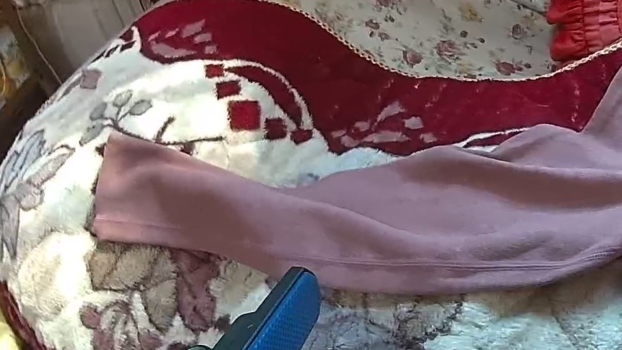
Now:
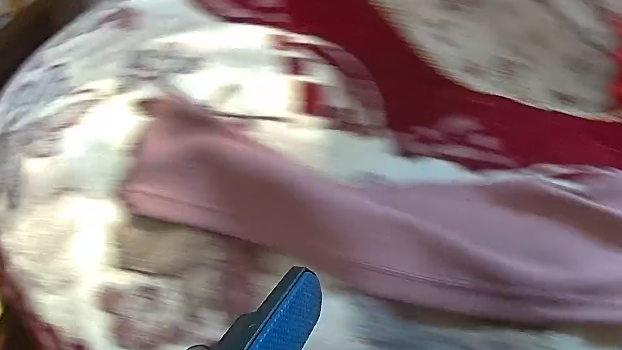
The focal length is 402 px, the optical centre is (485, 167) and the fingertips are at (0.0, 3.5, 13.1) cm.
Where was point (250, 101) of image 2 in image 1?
[188, 127]
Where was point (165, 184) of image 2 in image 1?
[121, 211]
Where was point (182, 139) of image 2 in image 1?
[131, 171]
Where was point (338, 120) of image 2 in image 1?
[269, 130]
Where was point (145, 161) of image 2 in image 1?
[104, 195]
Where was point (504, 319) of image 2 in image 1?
[420, 294]
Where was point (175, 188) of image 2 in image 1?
[130, 214]
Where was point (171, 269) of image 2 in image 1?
[134, 283]
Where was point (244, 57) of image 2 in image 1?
[182, 90]
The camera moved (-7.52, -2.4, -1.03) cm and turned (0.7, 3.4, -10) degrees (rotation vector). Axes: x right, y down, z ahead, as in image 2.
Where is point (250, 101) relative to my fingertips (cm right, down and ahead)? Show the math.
Same point in image 1: (188, 127)
Lens distortion: too large to triangulate
Estimated depth ≈ 26.1 cm
Right of the camera ≈ -17.6 cm
Down from the camera ≈ -4.9 cm
Offset = (right, down, depth) - fingertips = (-17.6, -4.9, 26.1) - (0.0, 3.5, 13.1) = (-17.6, -8.4, 13.0) cm
Between the fingers? no
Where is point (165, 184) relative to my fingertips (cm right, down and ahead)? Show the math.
Same point in image 1: (121, 211)
Lens distortion: too large to triangulate
Estimated depth ≈ 20.0 cm
Right of the camera ≈ -20.9 cm
Down from the camera ≈ 1.1 cm
Offset = (right, down, depth) - fingertips = (-20.9, 1.1, 20.0) - (0.0, 3.5, 13.1) = (-20.9, -2.4, 6.9) cm
Between the fingers? no
